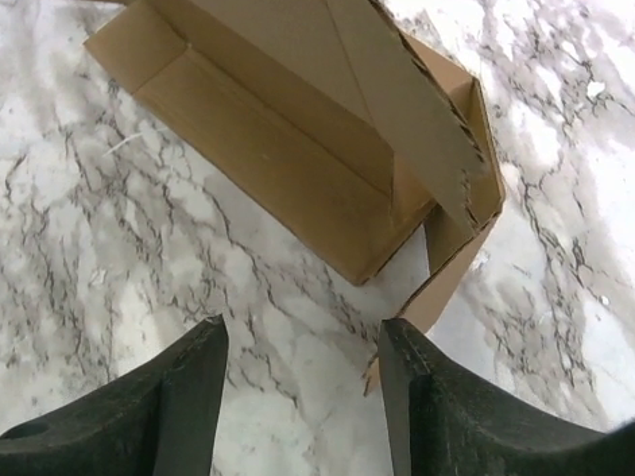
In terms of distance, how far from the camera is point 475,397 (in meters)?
0.09

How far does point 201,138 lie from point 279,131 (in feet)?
0.14

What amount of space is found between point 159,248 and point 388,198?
118 millimetres

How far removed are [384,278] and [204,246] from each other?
0.303 ft

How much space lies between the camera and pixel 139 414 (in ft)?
0.27

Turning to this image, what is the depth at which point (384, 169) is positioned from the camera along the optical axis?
0.25 m

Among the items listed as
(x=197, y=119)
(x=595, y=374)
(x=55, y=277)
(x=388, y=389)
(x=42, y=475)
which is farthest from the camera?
(x=197, y=119)

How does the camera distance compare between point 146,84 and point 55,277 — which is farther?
point 146,84

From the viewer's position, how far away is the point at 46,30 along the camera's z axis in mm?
338

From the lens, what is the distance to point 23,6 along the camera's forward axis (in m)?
0.35

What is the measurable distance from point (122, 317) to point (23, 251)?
0.07 metres

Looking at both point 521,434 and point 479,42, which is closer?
point 521,434

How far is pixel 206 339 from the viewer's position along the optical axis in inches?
4.84

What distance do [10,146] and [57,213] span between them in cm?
5.7

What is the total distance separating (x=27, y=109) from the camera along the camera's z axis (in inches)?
12.37

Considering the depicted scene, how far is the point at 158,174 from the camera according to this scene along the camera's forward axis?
0.29 m

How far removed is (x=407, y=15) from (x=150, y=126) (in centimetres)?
16.4

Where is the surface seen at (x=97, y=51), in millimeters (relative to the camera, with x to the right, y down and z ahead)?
(-122, -103, 300)

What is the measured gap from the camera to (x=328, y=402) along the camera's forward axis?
0.23 meters

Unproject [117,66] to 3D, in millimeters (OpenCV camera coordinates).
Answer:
(-111, -95, 301)

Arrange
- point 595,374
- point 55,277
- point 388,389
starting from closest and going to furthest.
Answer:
1. point 388,389
2. point 595,374
3. point 55,277

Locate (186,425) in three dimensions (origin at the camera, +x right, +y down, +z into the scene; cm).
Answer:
(-2.5, 3.7, 10.2)

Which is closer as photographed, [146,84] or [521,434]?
[521,434]
